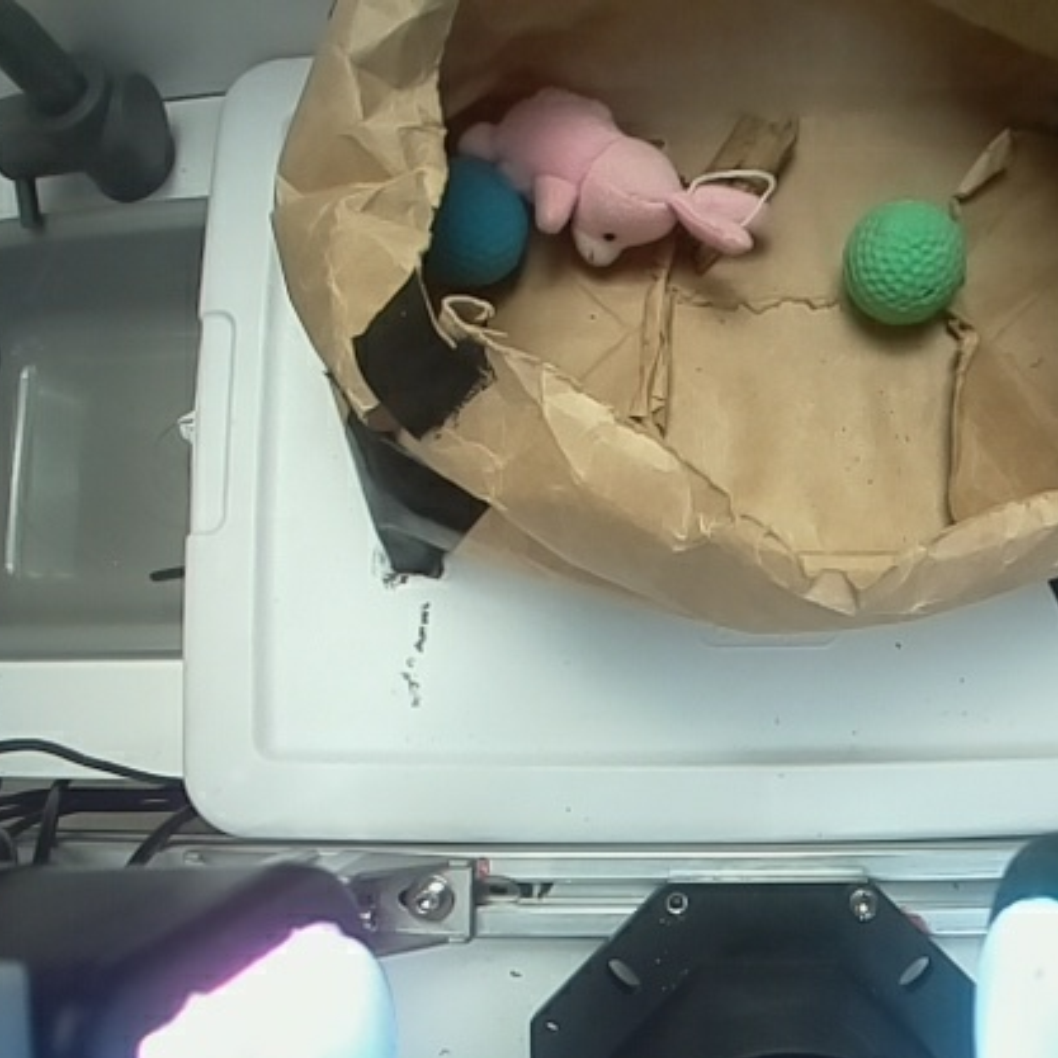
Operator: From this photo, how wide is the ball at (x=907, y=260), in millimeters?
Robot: It measures about 39 millimeters.
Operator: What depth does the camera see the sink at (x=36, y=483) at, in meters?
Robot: Roughly 0.337 meters from the viewpoint.
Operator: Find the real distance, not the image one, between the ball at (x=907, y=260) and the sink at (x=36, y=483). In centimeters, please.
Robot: About 35.3 centimeters apart.
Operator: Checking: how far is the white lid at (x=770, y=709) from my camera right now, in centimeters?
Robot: I'd say 29.0 centimeters.
